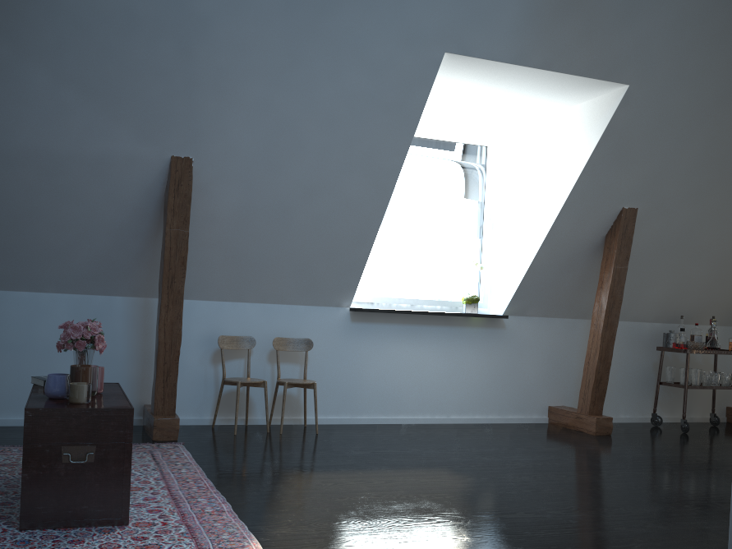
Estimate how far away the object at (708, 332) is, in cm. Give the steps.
Edge pixels: (711, 319), (707, 349)
Physical span ≈ 28.7 cm
Span in pixels = √((711 − 707)² + (349 − 319)²) = 30 px
Focal length ≈ 730 px
Depth = focal length × physical span ÷ span in pixels = 730 × 28.7 ÷ 30 = 698.4 cm
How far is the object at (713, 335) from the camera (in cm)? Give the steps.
Edge pixels: (713, 316), (716, 349)
Physical span ≈ 29.5 cm
Span in pixels = √((716 − 713)² + (349 − 316)²) = 33 px
Depth = focal length × physical span ÷ span in pixels = 730 × 29.5 ÷ 33 = 652.6 cm
